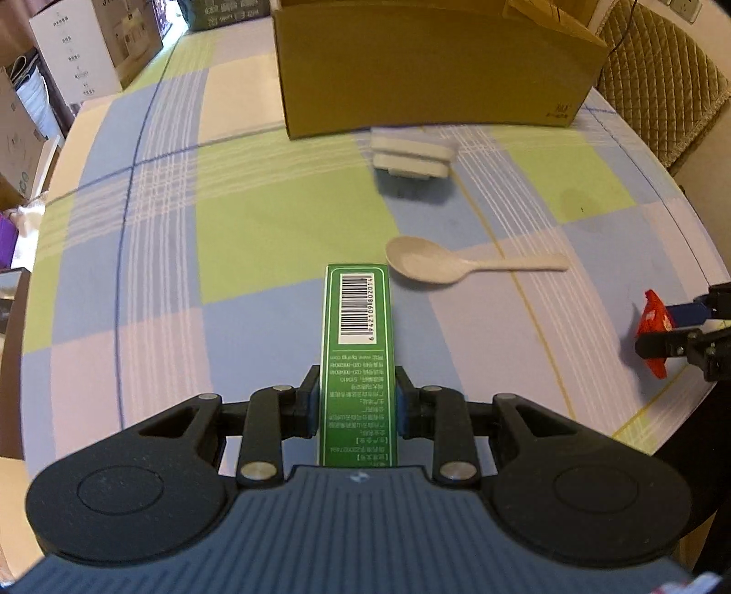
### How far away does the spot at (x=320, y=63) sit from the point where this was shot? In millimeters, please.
It's roughly 219 millimeters from the lens.

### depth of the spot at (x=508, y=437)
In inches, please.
2.9 inches, roughly.

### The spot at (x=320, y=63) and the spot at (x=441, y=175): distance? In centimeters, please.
My estimate is 12.7 centimeters.

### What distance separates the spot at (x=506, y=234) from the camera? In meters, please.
I'd estimate 0.251 meters.

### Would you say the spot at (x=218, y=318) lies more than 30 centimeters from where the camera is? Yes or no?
No.

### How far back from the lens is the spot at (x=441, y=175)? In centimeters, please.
The depth is 22.5 centimeters.

